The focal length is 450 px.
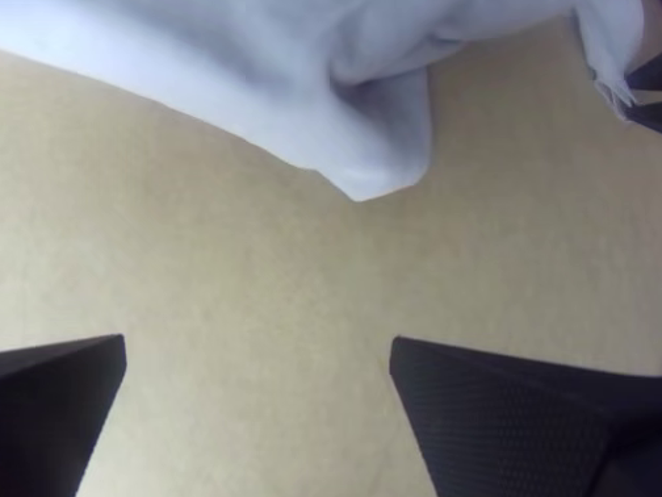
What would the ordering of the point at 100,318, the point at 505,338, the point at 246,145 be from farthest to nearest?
1. the point at 505,338
2. the point at 246,145
3. the point at 100,318

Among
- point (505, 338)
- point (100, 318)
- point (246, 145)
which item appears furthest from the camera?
point (505, 338)

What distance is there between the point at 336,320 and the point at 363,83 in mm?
112

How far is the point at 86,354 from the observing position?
3.23 inches

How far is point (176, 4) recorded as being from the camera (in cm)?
17.4

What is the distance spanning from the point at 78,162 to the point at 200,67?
0.064 meters

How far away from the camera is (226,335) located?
0.175 metres

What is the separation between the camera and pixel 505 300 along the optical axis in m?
0.240

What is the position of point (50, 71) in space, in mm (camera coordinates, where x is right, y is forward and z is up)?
(-114, 152, 74)

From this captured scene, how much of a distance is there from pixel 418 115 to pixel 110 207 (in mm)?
154

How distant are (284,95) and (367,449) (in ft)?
0.539

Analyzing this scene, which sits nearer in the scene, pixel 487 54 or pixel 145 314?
pixel 145 314

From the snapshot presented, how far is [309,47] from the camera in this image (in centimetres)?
19.5

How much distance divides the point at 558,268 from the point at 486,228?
7.0cm

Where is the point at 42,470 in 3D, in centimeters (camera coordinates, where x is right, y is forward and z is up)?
(-5.0, 6.2, -4.1)

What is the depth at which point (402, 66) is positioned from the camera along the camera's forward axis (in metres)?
0.222

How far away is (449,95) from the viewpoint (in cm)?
23.7

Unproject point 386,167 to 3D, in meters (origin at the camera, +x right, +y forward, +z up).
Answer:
(0.026, 0.206, 0.037)

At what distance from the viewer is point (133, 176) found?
0.164 m

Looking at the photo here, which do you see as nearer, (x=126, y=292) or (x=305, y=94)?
(x=126, y=292)

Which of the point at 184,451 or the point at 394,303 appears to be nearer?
the point at 184,451

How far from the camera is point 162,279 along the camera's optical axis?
0.166 m

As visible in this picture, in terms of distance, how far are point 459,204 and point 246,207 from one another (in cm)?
11.3
